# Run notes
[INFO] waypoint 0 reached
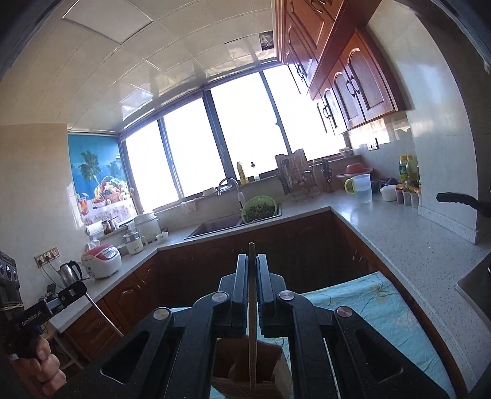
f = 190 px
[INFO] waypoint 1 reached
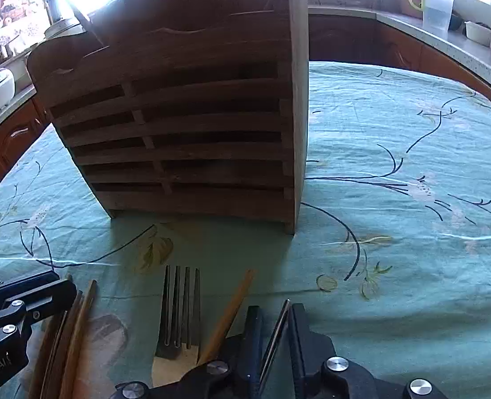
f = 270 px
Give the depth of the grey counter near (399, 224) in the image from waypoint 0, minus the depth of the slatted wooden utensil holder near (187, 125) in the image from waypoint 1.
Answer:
48.0 centimetres
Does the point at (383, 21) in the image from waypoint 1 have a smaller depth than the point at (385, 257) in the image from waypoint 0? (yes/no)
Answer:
no
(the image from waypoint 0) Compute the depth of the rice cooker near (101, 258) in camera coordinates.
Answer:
~95.4 centimetres
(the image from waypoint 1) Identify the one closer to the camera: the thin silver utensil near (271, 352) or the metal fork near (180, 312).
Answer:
the thin silver utensil
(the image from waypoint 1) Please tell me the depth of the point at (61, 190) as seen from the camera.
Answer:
~23.5 centimetres
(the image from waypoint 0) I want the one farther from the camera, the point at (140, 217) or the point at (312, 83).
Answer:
the point at (140, 217)
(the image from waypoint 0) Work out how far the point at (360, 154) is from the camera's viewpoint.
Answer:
~157.3 centimetres
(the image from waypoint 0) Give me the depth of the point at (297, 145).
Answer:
~179.7 centimetres
